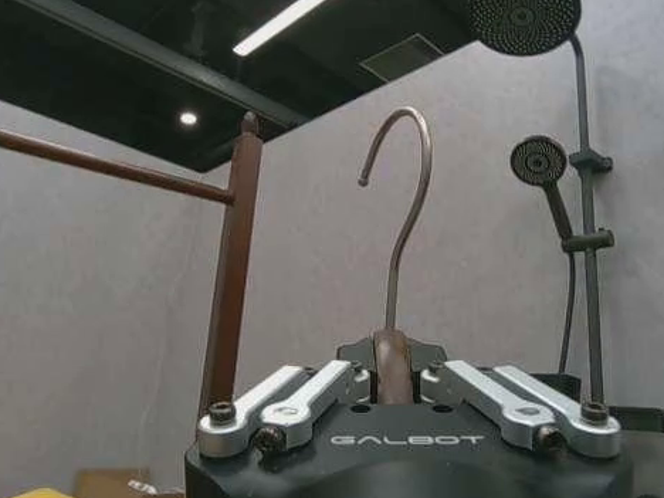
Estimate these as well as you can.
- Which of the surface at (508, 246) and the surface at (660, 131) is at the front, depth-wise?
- The surface at (660, 131)
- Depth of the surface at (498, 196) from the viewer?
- Approx. 1.46 m
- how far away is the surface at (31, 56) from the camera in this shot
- Approx. 5.27 m
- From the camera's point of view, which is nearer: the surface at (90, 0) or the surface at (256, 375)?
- The surface at (256, 375)
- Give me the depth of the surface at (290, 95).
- Approx. 5.34 m
